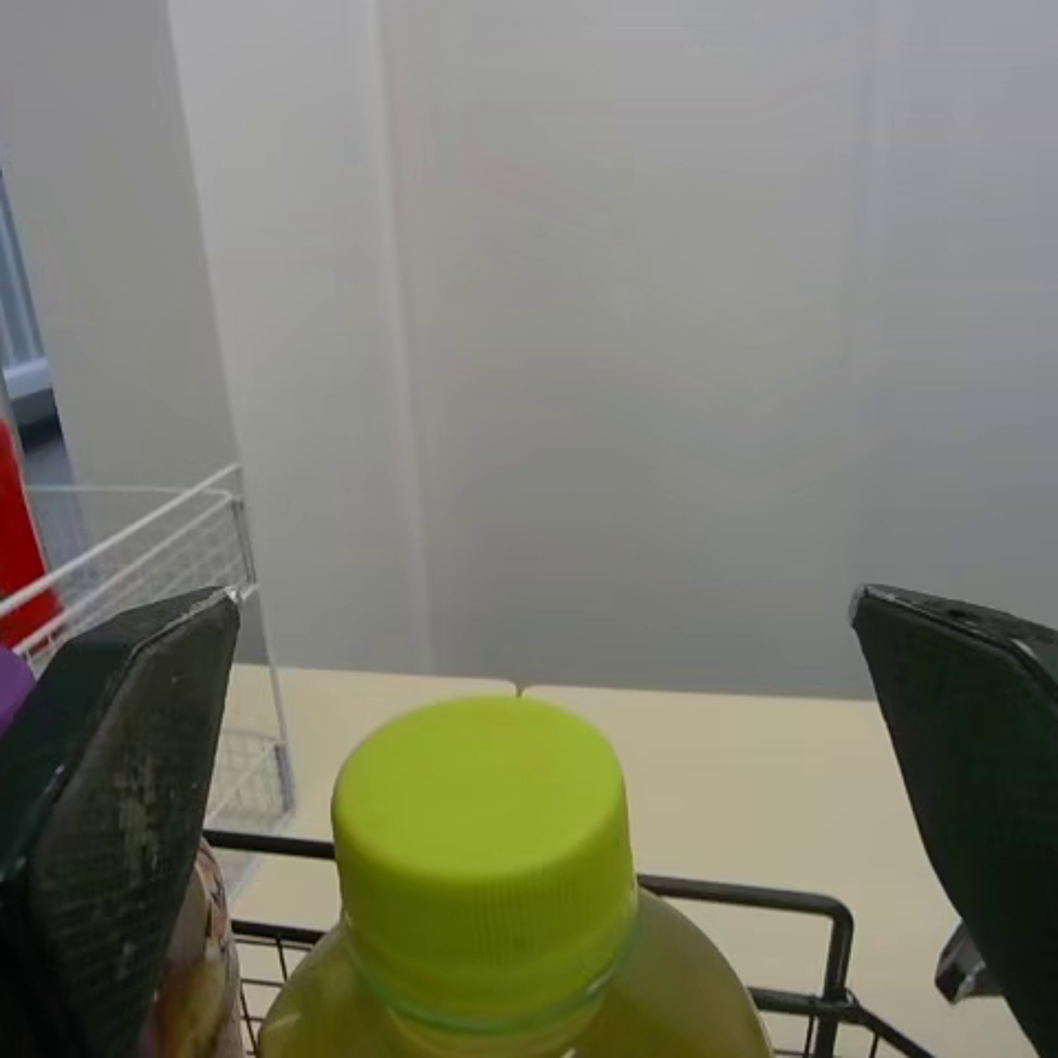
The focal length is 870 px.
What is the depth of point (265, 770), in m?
0.408
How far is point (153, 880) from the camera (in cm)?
7.1
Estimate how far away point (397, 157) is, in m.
0.944
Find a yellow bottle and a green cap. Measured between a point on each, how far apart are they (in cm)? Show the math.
Yellow bottle: at (499, 935), depth ≈ 7.6 cm
Green cap: at (488, 887), depth ≈ 7.5 cm
Difference in the image plane ≈ 0.5 cm
Depth difference = 7.6 − 7.5 = 0.1 cm
Total distance = √(difference in the image plane² + depth difference²) = √(0.5² + 0.1²) = 0.5 cm
